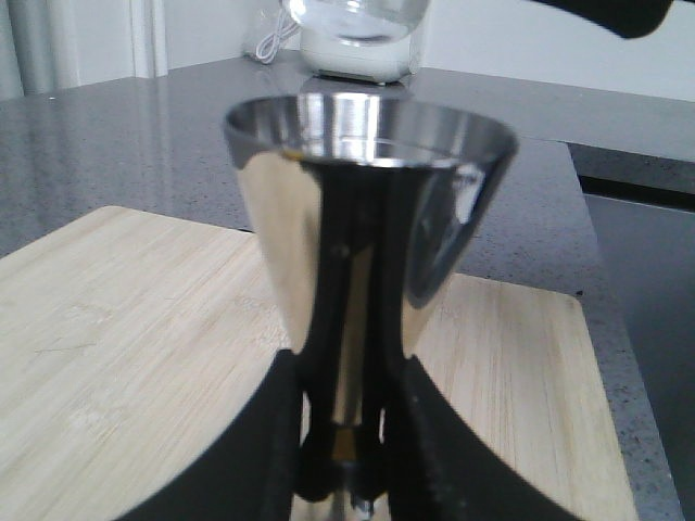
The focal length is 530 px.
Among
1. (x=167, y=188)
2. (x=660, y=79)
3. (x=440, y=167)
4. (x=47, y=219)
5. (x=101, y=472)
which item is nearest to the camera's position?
(x=440, y=167)

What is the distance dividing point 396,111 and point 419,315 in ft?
0.142

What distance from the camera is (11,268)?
25.4cm

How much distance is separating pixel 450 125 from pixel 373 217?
4.4cm

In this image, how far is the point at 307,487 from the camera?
0.222 feet

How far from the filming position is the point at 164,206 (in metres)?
0.384

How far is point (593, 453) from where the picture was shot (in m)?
0.183

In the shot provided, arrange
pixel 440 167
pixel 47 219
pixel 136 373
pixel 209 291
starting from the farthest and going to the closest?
pixel 47 219
pixel 209 291
pixel 136 373
pixel 440 167

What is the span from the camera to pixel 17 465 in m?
0.158

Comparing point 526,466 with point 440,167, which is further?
point 526,466

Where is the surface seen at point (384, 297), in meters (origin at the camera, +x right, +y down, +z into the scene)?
(0.006, 0.009, 0.082)

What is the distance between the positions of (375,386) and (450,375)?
13.1cm

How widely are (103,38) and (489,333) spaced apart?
0.716 meters

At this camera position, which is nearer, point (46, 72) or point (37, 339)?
point (37, 339)

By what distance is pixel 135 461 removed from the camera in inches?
6.41

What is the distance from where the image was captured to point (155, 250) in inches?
11.19

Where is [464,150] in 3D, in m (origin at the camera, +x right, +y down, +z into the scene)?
(0.023, -0.017, 0.105)

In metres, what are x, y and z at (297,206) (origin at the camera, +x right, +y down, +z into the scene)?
(-0.007, -0.004, 0.073)

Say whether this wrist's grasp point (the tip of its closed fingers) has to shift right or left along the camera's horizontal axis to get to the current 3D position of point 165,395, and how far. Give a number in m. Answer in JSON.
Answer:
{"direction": "left", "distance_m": 0.063}

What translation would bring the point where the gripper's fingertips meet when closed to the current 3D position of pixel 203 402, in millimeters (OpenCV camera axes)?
(-50, 24, 71)

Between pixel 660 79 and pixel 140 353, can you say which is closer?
pixel 140 353

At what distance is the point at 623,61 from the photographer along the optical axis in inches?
43.89

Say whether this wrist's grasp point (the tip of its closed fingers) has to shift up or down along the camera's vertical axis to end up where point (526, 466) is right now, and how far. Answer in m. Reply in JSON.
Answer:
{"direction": "down", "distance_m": 0.041}

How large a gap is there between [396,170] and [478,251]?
12.10 inches

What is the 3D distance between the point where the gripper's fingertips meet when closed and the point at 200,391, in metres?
0.095

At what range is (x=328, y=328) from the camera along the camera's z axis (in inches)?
3.33

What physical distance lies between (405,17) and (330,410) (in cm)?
11.0
